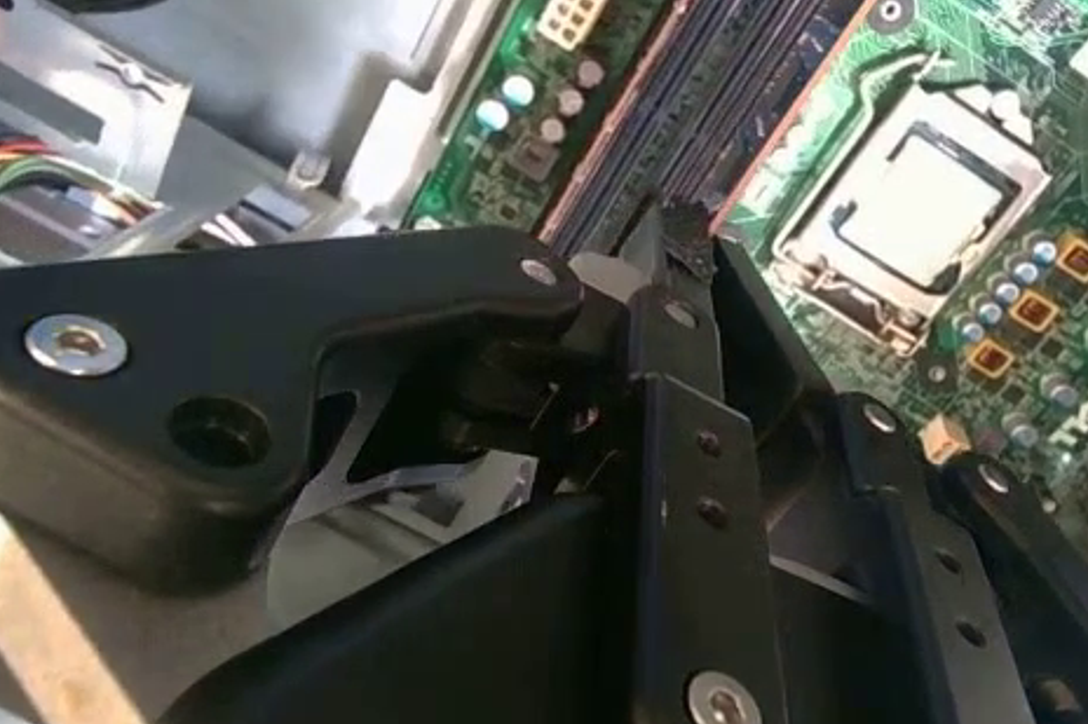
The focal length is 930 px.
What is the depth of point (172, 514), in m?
0.063
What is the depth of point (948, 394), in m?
0.278
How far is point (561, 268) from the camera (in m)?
0.115
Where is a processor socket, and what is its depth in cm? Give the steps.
Position in the image: (920, 197)
Opposite edges: (830, 308), (985, 119)
Size in pixels = √((985 − 830)² + (308 − 119)²) = 244 px
True size ≈ 6.6 cm
Depth = focal length × true size / size in pixels = 930 × 6.6 / 244 = 25.2 cm
